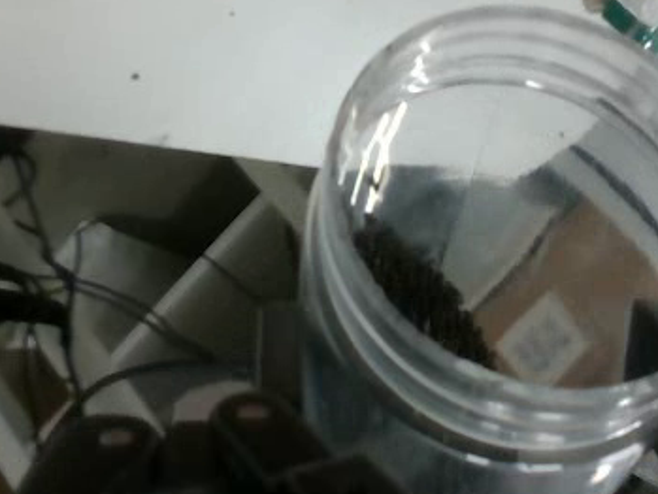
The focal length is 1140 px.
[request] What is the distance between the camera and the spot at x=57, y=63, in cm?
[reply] 39.0cm
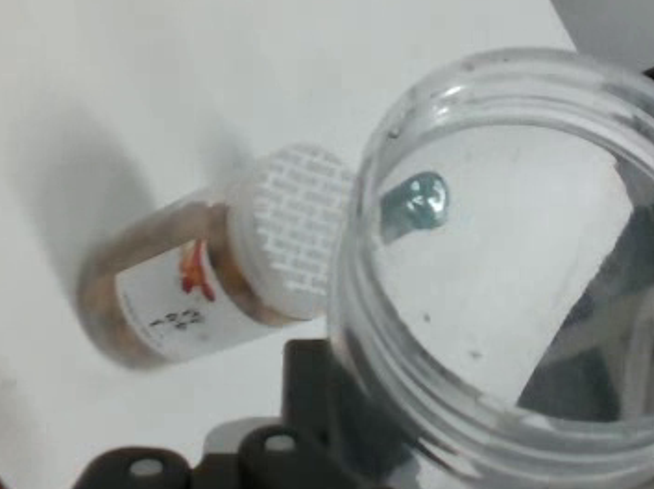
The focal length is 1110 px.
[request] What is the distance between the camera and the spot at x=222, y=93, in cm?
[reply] 56.3cm
